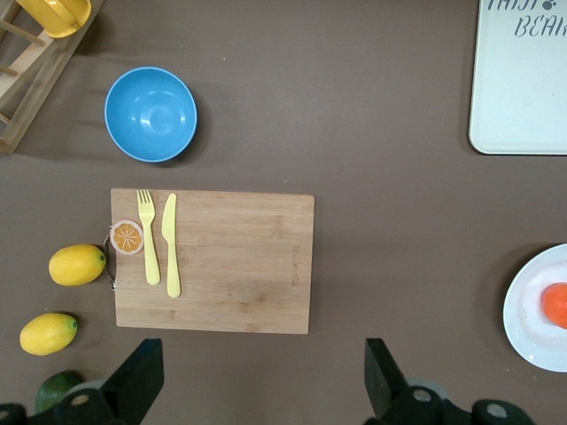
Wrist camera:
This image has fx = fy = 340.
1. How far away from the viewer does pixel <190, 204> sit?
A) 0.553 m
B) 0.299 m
A)
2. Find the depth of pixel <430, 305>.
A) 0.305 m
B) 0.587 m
B)
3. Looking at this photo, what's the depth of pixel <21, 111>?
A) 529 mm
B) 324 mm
A)
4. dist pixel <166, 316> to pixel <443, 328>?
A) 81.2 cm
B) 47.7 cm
B)
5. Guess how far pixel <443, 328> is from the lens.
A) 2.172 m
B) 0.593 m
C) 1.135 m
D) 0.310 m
B)
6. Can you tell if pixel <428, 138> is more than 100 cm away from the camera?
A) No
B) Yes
A)
